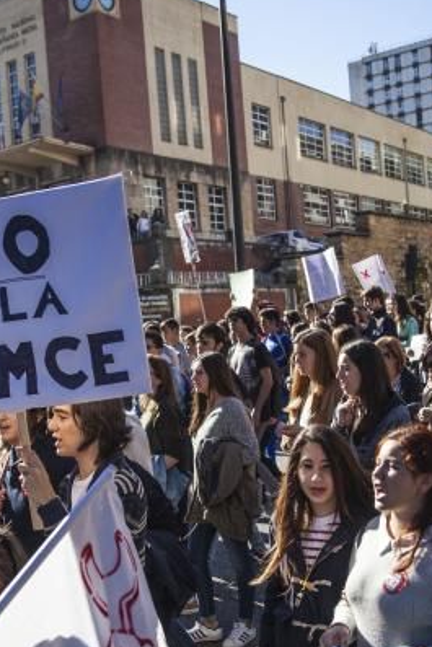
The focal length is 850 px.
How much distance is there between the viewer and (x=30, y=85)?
31.6 m

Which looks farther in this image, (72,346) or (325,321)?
(325,321)

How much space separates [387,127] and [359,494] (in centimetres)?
5064

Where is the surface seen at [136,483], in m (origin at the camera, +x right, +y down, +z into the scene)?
(-0.30, 0.60, 3.14)

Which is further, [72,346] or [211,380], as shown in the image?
[211,380]

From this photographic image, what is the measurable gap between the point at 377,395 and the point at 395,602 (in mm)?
2222

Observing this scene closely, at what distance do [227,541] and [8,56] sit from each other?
3023 centimetres

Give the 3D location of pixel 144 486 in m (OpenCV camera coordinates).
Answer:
(-0.28, 0.64, 3.32)

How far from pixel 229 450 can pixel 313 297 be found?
6.39m

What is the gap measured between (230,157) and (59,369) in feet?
40.0

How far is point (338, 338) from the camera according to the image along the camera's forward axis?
7.00 metres

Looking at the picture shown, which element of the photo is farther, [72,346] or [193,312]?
[193,312]

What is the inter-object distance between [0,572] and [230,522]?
110 inches

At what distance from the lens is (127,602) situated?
2.29 metres

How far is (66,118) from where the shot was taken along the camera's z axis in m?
30.5

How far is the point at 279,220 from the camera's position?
4046 centimetres

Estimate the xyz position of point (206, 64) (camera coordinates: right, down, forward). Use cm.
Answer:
(-41, -1038, 3466)

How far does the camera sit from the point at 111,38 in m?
30.0

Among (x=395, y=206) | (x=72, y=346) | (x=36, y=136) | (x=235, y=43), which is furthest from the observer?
(x=395, y=206)

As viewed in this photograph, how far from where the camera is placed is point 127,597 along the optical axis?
2.29 metres

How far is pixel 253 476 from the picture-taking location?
17.2 ft

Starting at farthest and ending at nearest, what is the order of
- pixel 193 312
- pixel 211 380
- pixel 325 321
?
pixel 193 312
pixel 325 321
pixel 211 380

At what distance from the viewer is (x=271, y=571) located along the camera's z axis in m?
3.13
